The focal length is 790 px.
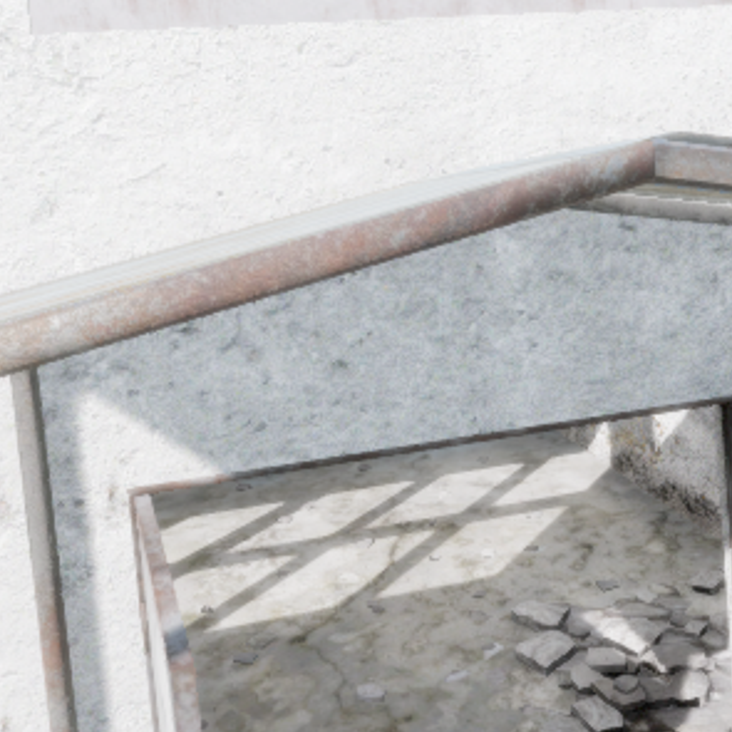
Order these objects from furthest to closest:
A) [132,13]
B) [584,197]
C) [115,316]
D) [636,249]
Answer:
[636,249] → [132,13] → [584,197] → [115,316]

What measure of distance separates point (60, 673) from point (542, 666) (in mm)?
3460

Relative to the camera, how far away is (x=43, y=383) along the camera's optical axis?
9.14 feet

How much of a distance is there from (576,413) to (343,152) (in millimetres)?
1356

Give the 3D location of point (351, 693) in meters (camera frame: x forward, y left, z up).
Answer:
(5.50, 0.08, -2.02)

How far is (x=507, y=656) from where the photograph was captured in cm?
569

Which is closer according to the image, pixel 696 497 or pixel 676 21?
pixel 676 21

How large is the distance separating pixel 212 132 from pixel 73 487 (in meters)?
1.31

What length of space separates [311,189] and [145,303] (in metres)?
1.62

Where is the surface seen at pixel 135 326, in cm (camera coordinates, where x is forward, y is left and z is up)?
(129, 36, 7)

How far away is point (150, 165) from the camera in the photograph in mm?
2696

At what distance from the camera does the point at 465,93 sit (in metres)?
2.82

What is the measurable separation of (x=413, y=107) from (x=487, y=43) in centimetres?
38

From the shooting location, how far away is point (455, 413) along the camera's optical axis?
3054 millimetres

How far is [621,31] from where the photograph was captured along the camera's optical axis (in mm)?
2873

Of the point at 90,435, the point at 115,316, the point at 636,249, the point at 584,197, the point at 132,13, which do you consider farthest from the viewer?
the point at 636,249

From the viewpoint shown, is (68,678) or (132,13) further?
(68,678)

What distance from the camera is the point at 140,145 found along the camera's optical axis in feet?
8.79

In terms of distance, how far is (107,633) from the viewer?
2.99 m

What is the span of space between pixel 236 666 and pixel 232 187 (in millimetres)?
4171

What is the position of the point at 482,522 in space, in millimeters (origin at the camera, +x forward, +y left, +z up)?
(7817, -1119, -1406)

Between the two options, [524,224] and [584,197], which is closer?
[584,197]

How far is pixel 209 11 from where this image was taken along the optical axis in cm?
265
